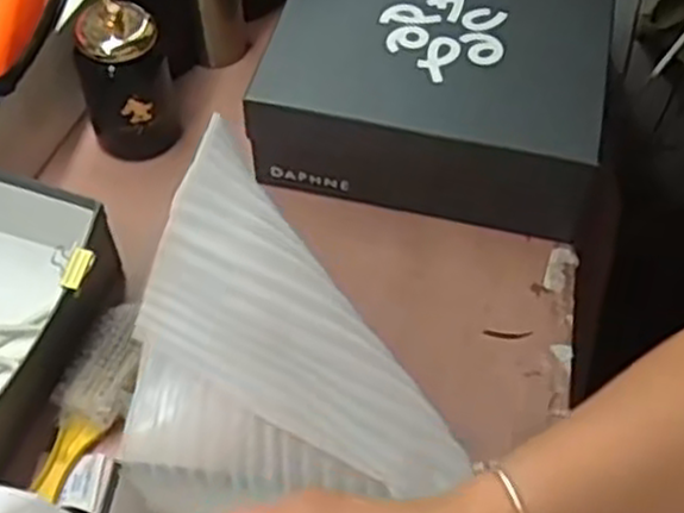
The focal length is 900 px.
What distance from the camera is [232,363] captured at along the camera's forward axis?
55.3 cm

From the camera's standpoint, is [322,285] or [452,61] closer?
[322,285]

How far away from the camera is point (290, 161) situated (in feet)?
2.65

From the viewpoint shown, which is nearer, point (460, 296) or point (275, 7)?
point (460, 296)

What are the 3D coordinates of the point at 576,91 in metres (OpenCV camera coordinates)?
(0.202, -0.142, 0.762)

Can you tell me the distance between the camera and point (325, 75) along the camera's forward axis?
0.75 m

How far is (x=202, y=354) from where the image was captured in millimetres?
555

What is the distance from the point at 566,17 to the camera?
819 mm

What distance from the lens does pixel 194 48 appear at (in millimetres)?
929

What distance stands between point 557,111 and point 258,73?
25.1cm

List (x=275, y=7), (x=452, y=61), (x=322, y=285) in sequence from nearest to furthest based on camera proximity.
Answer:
(x=322, y=285)
(x=452, y=61)
(x=275, y=7)

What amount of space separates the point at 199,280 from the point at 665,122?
0.70 m

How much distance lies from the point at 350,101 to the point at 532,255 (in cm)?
21.7

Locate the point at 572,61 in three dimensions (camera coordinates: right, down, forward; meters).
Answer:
(0.205, -0.173, 0.783)

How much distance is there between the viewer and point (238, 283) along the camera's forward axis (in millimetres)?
521

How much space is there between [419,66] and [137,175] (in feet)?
0.94

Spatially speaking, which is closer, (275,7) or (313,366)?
(313,366)

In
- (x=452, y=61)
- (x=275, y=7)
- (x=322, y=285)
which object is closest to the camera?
(x=322, y=285)

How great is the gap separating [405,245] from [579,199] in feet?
0.53

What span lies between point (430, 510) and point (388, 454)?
13.6 cm

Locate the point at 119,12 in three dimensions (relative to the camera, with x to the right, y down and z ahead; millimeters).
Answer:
(-185, -204, 752)

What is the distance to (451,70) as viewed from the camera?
0.77m

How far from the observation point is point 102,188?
2.823 ft
